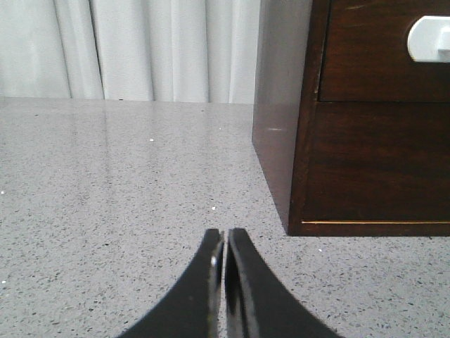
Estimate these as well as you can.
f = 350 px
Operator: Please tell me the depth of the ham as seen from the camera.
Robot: This photo doesn't show any ham.
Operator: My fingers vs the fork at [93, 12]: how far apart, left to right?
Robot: There isn't a fork in this view.
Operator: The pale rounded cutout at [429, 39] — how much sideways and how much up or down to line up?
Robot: 14.0 cm right, 6.2 cm up
